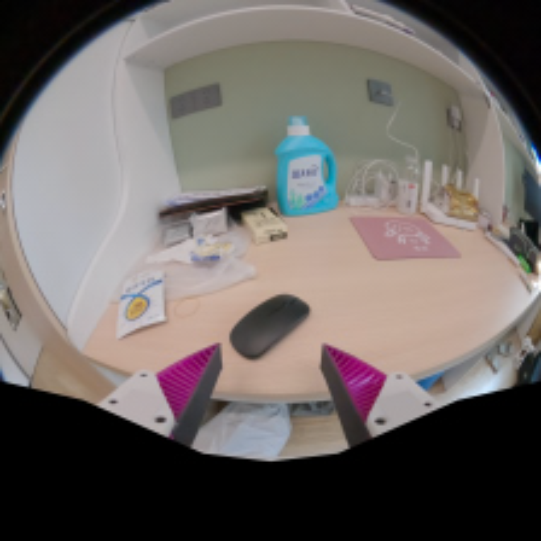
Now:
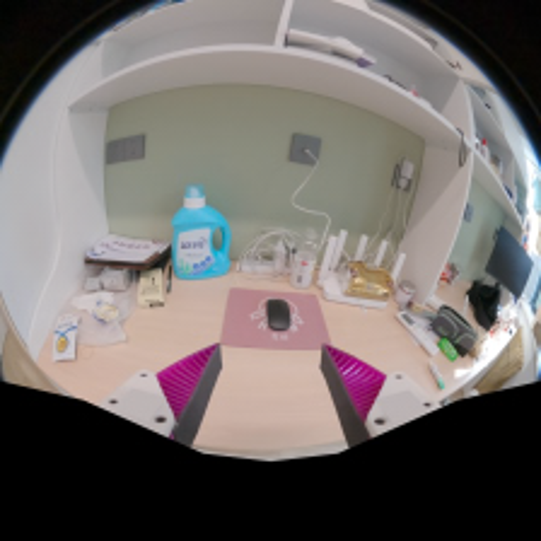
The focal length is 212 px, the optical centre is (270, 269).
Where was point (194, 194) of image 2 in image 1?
[298, 123]
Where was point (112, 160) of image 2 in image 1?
[179, 114]
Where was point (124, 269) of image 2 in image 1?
[222, 208]
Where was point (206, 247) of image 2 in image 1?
[319, 175]
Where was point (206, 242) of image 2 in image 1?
[318, 170]
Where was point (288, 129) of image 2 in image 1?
[362, 76]
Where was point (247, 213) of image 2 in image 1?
[343, 148]
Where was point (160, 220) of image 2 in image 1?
[249, 165]
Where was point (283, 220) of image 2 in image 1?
[377, 154]
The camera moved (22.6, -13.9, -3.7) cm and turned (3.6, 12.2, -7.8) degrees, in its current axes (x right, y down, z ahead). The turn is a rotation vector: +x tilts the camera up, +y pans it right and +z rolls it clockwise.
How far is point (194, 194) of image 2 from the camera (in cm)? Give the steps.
Same point in image 1: (298, 123)
Lens distortion: too large to triangulate
Depth ≈ 51.0 cm
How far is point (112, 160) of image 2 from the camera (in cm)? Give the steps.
Same point in image 1: (179, 114)
Lens distortion: too large to triangulate
Depth ≈ 49.8 cm
